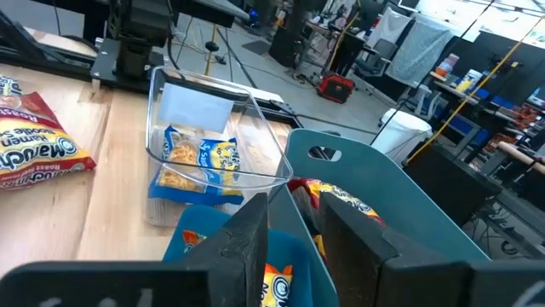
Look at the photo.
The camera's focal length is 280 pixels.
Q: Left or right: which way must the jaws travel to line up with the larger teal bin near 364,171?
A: right
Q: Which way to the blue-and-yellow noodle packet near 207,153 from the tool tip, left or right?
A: left
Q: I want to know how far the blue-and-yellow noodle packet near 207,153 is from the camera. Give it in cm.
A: 38.3 cm
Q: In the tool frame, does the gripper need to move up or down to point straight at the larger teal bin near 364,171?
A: down
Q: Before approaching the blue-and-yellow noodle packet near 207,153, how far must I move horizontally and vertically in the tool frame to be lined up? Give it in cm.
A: 10.0 cm left, 7.7 cm down
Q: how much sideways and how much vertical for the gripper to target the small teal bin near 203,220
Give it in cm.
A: 7.4 cm left, 9.1 cm down
